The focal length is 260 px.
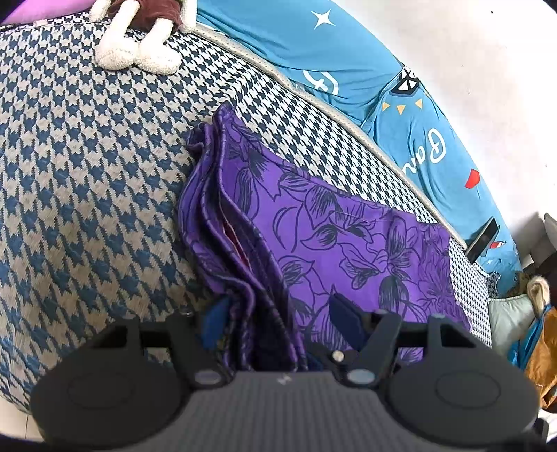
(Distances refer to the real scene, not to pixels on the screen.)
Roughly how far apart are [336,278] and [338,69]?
1.210ft

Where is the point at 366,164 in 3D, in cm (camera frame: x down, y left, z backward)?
(-13.5, -14.4, -43.4)

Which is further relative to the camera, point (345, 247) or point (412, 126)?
point (412, 126)

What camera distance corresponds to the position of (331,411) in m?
0.048

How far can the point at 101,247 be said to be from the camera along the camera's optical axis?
15.2cm

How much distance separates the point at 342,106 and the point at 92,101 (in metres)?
0.414

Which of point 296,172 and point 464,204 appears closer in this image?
point 296,172

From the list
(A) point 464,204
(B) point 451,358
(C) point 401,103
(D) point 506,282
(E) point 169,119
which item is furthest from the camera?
(D) point 506,282

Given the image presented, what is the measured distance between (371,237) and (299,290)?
0.504 feet

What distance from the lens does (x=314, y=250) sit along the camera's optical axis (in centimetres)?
27.1

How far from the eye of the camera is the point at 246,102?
30.9 cm

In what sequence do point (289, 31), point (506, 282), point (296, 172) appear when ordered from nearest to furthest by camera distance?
point (296, 172) < point (289, 31) < point (506, 282)

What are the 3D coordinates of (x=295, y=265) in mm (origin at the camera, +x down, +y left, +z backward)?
(23, -9, -244)

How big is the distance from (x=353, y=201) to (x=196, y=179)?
209 mm

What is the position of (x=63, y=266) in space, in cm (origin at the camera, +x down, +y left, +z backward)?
(1.8, 15.0, -12.9)

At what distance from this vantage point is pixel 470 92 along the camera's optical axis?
43.8 cm

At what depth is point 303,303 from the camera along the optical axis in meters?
0.230

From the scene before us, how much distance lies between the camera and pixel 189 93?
258 millimetres

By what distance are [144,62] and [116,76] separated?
37 millimetres

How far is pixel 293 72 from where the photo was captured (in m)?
0.395

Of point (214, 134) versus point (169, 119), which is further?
point (169, 119)

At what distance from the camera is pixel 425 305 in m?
0.325

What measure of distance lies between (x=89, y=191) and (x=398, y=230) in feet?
1.185
